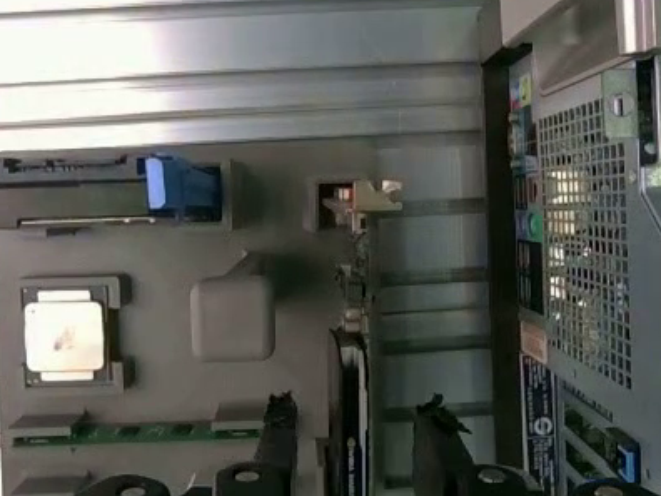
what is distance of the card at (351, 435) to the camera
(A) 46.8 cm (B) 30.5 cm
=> B
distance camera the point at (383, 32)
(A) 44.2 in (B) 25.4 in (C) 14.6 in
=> C
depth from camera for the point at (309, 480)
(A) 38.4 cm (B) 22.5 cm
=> A
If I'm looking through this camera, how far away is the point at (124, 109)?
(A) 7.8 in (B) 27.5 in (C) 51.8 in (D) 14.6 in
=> D
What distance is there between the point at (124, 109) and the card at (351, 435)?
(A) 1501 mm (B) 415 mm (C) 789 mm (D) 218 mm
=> D
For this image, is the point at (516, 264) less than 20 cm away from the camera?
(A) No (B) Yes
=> A
